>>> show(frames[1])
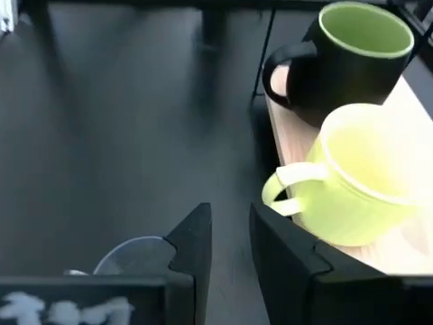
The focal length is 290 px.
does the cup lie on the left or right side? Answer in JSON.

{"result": "right"}

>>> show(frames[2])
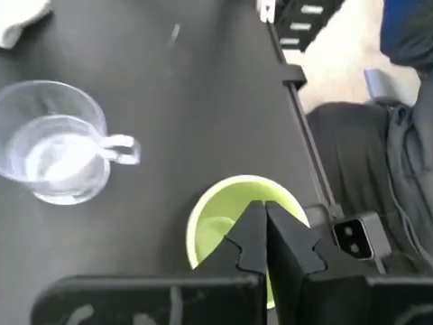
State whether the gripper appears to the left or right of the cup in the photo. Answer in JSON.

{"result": "right"}

